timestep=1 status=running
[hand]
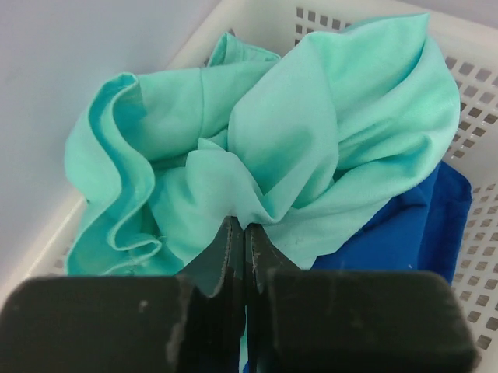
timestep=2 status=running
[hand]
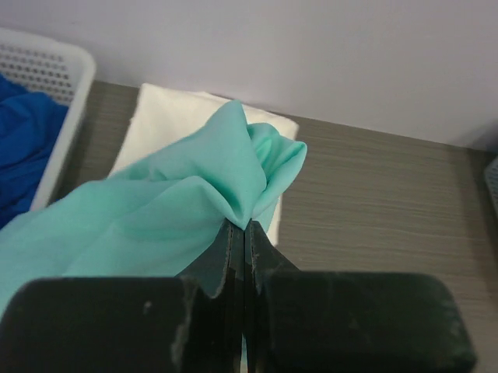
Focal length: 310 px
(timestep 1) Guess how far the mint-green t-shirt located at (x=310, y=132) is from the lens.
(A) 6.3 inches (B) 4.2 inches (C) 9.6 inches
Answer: (A)
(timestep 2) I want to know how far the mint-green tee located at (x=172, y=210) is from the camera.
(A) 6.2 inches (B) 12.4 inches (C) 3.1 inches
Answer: (A)
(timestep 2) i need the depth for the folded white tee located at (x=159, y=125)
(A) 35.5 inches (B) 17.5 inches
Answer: (B)
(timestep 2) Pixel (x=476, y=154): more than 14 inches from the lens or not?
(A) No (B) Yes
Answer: (B)
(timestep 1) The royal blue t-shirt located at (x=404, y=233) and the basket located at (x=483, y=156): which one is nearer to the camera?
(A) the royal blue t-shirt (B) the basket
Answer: (A)
